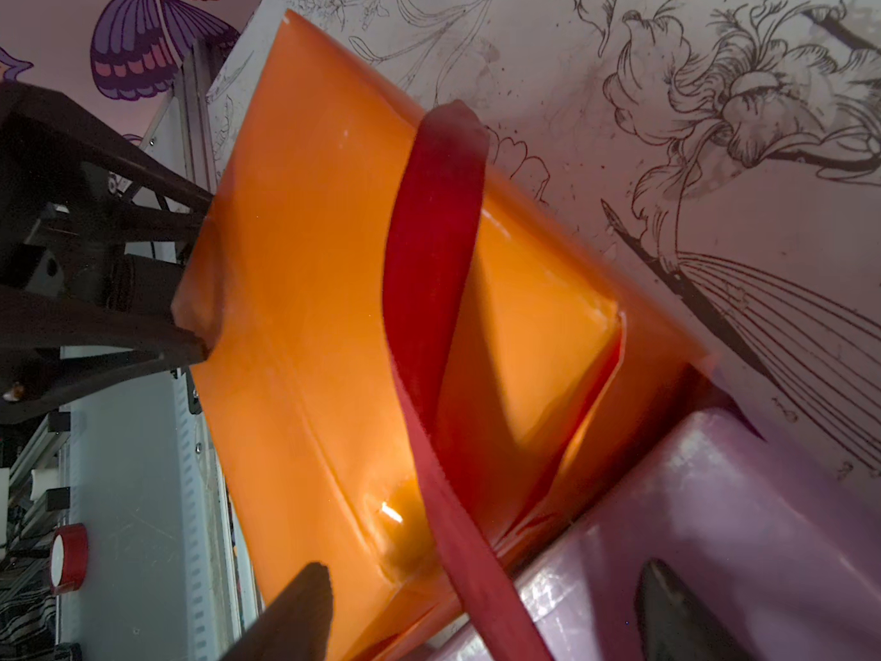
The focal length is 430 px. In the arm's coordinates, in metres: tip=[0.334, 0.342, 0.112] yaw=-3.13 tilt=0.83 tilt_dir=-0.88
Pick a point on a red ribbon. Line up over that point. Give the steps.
Red ribbon: pixel (429, 264)
Spot straight below the gripper: (537, 557)
Gap right in the picture ≈ -0.007 m
Gap up in the picture ≈ 0.067 m
Picture right, in the arm's axes = (cos(yaw), sin(yaw)) = (cos(-3.13), sin(-3.13)) = (-1.000, -0.012)
Picture up, in the arm's axes = (-sin(yaw), cos(yaw)) = (0.012, -1.000)
Move = gap right × picture right + gap up × picture up = -0.007 × (-1.000, -0.012) + 0.067 × (0.012, -1.000) = (0.008, -0.067) m
Goal = tip + move = (0.334, 0.342) + (0.008, -0.067) = (0.342, 0.275) m
Distance to move = √(0.008² + (-0.067)²) = 0.067 m
Lined up already (within 0.02 m)? 0.067 ≥ 0.02, so no
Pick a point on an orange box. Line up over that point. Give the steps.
Orange box: pixel (308, 365)
Spot straight below the gripper: (537, 557)
Gap right in the picture ≈ -0.060 m
Gap up in the picture ≈ 0.049 m
Picture right, in the arm's axes = (cos(yaw), sin(yaw)) = (cos(-3.13), sin(-3.13)) = (-1.000, -0.012)
Picture up, in the arm's axes = (-sin(yaw), cos(yaw)) = (0.012, -1.000)
Move = gap right × picture right + gap up × picture up = -0.060 × (-1.000, -0.012) + 0.049 × (0.012, -1.000) = (0.061, -0.048) m
Goal = tip + move = (0.334, 0.342) + (0.061, -0.048) = (0.395, 0.294) m
Distance to move = √(0.061² + (-0.048)²) = 0.078 m
Lined up already (within 0.02 m)? 0.078 ≥ 0.02, so no
